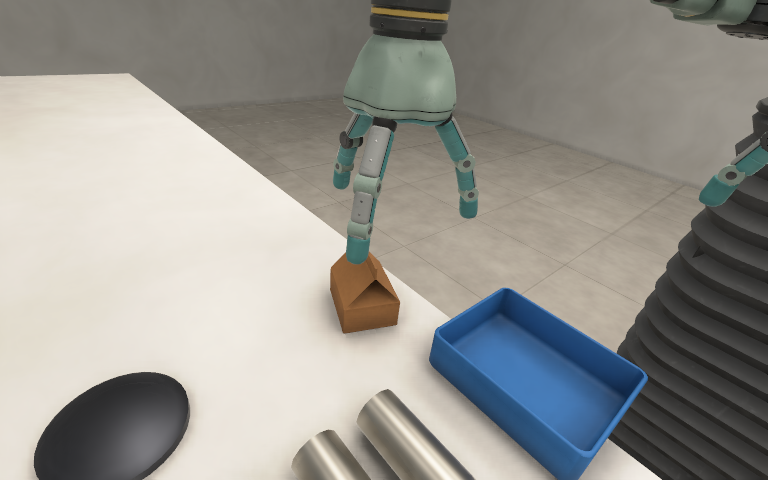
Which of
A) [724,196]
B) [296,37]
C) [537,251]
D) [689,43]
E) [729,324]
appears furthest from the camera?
[296,37]

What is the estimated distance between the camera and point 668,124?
3193 mm

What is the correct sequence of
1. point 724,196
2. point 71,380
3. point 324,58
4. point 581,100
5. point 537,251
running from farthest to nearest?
point 324,58, point 581,100, point 537,251, point 71,380, point 724,196

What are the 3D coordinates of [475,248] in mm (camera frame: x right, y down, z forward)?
(495, 46, 2061)

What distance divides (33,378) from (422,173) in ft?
8.973

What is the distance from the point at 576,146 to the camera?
380.6 centimetres

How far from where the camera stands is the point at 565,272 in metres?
1.939

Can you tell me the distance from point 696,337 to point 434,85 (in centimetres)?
58.0

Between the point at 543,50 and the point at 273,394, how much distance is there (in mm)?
4326

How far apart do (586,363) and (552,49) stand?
13.538 feet

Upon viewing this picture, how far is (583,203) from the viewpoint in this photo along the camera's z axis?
8.890 ft

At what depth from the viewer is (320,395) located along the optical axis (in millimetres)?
355

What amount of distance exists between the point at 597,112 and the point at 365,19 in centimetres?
291.9

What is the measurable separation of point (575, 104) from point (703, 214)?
143.61 inches

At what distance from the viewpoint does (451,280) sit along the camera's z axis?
179.7cm

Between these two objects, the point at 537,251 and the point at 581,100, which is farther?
the point at 581,100

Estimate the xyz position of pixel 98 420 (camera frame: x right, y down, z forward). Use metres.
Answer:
(-0.227, 0.143, 0.303)

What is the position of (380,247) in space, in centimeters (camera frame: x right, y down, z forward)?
(-1.8, 3.9, 198.8)

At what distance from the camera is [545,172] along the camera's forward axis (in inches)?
125.84

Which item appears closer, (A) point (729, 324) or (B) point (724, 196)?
(B) point (724, 196)

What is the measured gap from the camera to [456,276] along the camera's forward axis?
1828 millimetres

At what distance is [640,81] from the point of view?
325.5cm

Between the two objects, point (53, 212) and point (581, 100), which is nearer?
point (53, 212)
